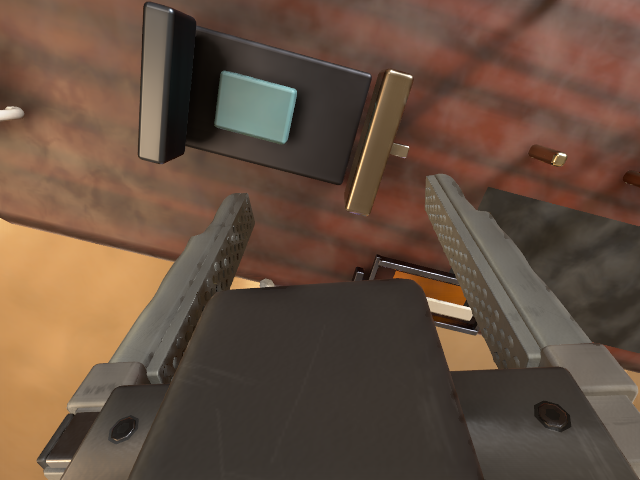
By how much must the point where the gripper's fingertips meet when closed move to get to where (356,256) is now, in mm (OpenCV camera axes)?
(38, 39, 279)

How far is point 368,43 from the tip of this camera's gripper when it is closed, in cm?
25.7

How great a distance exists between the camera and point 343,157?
392mm

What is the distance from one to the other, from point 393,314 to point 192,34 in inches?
14.47

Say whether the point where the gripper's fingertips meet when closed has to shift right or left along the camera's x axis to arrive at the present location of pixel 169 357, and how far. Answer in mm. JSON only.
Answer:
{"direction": "left", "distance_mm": 45}

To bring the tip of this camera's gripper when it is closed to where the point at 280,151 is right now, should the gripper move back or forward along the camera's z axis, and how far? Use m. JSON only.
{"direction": "forward", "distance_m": 0.225}

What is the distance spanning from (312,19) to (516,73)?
20.8 cm

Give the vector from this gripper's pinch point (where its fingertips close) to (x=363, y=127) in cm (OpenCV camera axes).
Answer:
(3.5, -9.3, 18.7)

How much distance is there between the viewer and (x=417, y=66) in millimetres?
358

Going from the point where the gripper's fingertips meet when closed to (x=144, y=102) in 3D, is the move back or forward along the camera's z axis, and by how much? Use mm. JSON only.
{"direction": "forward", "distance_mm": 145}

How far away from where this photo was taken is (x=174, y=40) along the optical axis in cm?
29.7

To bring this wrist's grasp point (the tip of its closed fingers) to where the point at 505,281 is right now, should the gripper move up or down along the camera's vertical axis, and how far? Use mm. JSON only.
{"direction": "down", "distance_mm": 29}

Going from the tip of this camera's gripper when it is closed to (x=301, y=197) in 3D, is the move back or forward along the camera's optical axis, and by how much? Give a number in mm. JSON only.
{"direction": "forward", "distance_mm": 251}

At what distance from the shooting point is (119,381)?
0.077m

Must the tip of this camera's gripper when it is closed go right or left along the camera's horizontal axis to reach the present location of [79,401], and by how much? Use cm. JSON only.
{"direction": "left", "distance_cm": 5.7}

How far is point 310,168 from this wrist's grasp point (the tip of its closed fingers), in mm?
240

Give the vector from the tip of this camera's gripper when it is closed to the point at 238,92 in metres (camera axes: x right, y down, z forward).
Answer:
(-0.088, -0.126, 0.184)

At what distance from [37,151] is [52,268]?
124.9 cm

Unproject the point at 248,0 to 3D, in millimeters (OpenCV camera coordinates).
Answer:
(-68, -229, 342)

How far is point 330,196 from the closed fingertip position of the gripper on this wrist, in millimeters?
251
